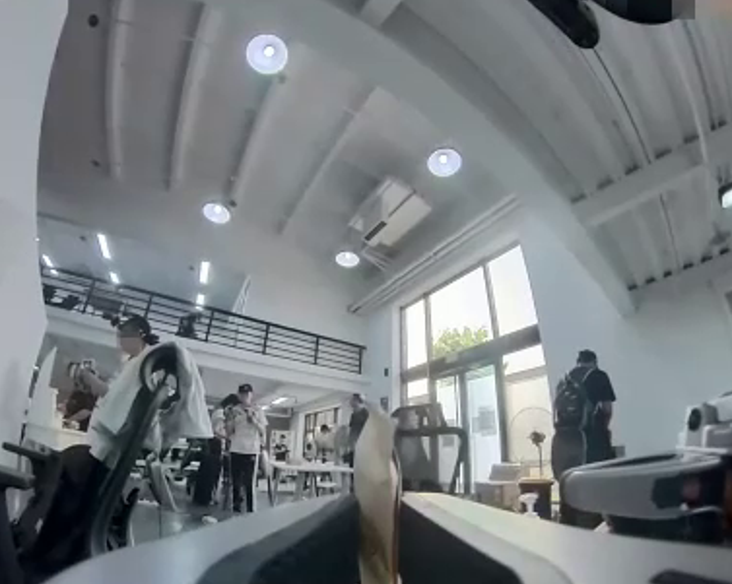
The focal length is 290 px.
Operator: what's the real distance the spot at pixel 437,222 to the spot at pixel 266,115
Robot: 3.67 meters
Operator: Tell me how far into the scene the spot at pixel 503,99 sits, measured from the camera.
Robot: 1.44 meters
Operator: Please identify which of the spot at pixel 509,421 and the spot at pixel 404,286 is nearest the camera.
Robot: the spot at pixel 509,421
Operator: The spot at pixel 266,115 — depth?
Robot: 4.66 meters
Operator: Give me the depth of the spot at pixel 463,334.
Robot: 5.21 meters
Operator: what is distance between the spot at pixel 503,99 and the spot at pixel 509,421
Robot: 4.19 meters
